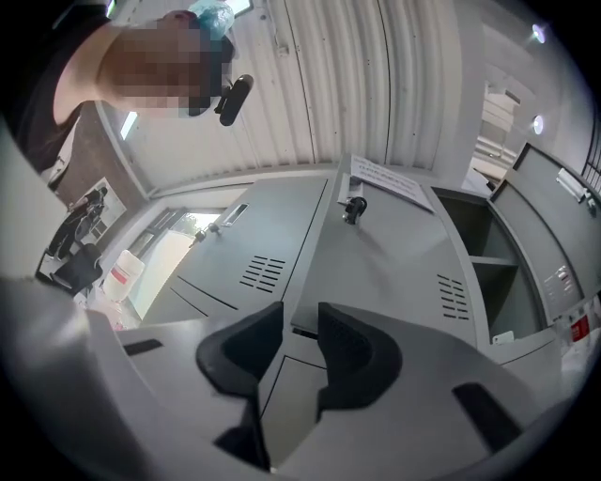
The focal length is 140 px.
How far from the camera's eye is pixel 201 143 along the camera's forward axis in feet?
5.094

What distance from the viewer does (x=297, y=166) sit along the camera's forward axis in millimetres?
1445

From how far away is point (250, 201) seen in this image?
16.61 inches

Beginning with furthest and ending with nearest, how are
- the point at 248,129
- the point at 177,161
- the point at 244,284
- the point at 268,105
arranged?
1. the point at 177,161
2. the point at 248,129
3. the point at 268,105
4. the point at 244,284

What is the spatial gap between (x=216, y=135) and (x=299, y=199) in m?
1.911

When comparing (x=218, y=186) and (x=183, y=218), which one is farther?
(x=183, y=218)

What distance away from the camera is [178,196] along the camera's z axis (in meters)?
2.186

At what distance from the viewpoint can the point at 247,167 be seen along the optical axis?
5.575 ft

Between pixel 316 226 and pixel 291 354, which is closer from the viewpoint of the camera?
pixel 291 354

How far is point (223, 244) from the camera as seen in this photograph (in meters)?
0.307

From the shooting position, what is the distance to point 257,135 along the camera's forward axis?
1345 mm

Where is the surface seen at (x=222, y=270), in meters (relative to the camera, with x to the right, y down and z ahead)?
(-0.155, 0.067, 0.257)

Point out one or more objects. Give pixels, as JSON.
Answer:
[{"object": "open locker door", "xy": [545, 235]}]

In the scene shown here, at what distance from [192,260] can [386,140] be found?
1598 millimetres

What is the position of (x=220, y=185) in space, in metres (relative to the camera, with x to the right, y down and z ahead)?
(-1.139, -0.727, 1.801)

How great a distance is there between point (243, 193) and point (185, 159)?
2.481 metres

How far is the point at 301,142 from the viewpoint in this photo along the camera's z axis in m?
1.303

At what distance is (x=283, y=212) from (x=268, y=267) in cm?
15.5
